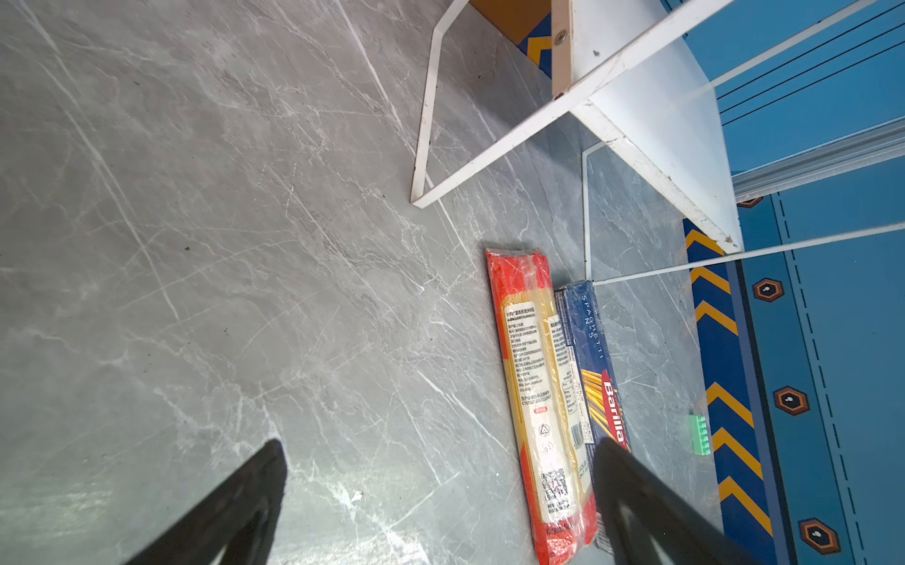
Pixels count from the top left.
How far left/right must the TCP travel to sit in line with the Barilla box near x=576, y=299 (cm)?
15.7 centimeters to the right.
Along the gripper's pointing direction, would the Barilla box lie beyond a 12 centimeters advance? Yes or no?
Yes.
